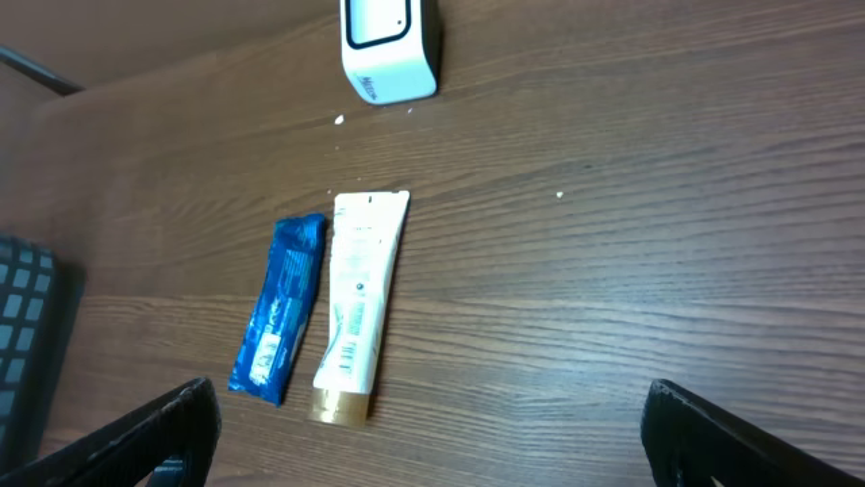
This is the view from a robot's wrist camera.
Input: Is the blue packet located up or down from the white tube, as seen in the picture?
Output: Down.
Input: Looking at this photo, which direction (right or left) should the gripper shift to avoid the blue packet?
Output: Right.
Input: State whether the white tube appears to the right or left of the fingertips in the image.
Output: Left.
